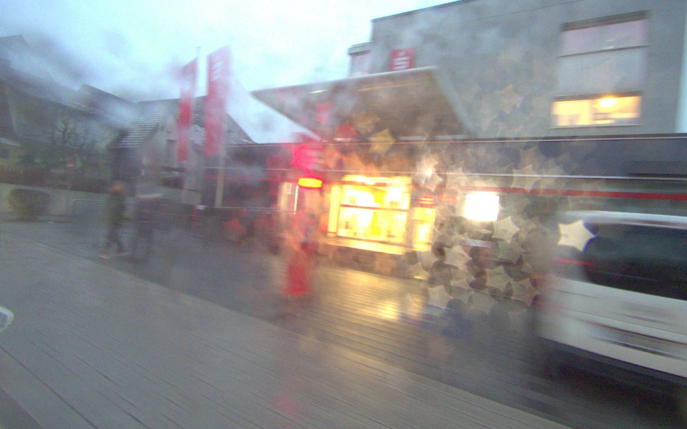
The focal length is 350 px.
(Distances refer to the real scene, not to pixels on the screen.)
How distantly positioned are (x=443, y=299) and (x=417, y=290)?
0.67 meters

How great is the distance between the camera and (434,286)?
8022mm

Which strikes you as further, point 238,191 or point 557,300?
point 238,191

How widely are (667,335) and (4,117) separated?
111 feet

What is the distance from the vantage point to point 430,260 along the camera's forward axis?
11686 mm

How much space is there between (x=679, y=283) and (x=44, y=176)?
825 inches

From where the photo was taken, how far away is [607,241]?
335cm

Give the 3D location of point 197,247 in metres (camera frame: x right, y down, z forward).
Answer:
(-4.34, 0.66, 10.38)

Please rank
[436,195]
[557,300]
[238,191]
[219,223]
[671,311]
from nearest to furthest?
[671,311], [557,300], [436,195], [219,223], [238,191]

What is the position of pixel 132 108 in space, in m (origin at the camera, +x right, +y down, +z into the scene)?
(-20.63, -10.81, 34.36)

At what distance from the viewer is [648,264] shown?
122 inches

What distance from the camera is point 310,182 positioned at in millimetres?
5980

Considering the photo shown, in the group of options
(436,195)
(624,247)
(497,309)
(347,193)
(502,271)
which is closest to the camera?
(624,247)

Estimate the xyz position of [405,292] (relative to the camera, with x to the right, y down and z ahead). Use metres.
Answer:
(1.22, 1.33, 7.19)

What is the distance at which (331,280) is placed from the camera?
7662mm

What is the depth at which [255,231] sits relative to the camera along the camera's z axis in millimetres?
11729

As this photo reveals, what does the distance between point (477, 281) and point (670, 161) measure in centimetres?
561

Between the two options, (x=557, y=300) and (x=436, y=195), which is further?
(x=436, y=195)

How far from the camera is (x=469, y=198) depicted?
40.8ft

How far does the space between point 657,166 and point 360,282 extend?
800 centimetres

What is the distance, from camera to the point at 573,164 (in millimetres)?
9846

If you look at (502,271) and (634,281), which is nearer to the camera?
(634,281)

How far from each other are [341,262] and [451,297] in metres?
3.35
